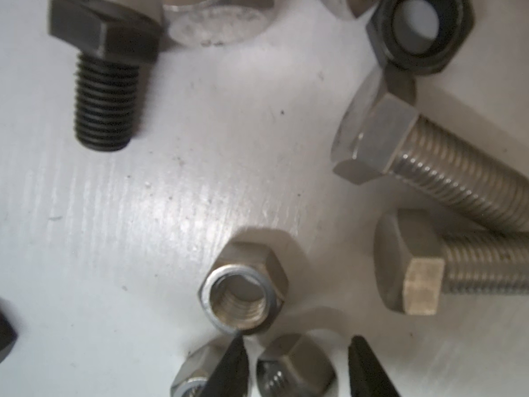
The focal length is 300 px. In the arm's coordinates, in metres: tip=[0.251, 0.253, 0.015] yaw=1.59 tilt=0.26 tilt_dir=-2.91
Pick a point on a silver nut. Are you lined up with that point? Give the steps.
Silver nut: pixel (297, 385)
Going straight down, the gripper lands at: (293, 359)
Gap right in the picture ≈ 0.002 m
Gap up in the picture ≈ -0.004 m
Picture right, in the arm's axes = (cos(yaw), sin(yaw)) = (cos(1.59), sin(1.59)) = (-0.019, 1.000)
Picture up, in the arm's axes = (-sin(yaw), cos(yaw)) = (-1.000, -0.019)
Move = gap right × picture right + gap up × picture up = 0.002 × (-0.019, 1.000) + (-0.004) × (-1.000, -0.019) = (0.004, 0.002) m
Goal = tip + move = (0.251, 0.253) + (0.004, 0.002) = (0.255, 0.255) m
Distance to move = √(0.004² + 0.002²) = 0.004 m
Lined up (within 0.02 m)? 0.004 < 0.02, so yes
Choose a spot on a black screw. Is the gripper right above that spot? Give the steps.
Black screw: pixel (106, 67)
Going straight down, the gripper lands at: (293, 359)
Gap right in the picture ≈ -0.045 m
Gap up in the picture ≈ 0.081 m
Picture right, in the arm's axes = (cos(yaw), sin(yaw)) = (cos(1.59), sin(1.59)) = (-0.019, 1.000)
Picture up, in the arm's axes = (-sin(yaw), cos(yaw)) = (-1.000, -0.019)
Move = gap right × picture right + gap up × picture up = -0.045 × (-0.019, 1.000) + 0.081 × (-1.000, -0.019) = (-0.080, -0.047) m
Goal = tip + move = (0.251, 0.253) + (-0.080, -0.047) = (0.171, 0.206) m
Distance to move = √((-0.080)² + (-0.047)²) = 0.093 m
Lined up (within 0.02 m)? 0.093 ≥ 0.02, so no
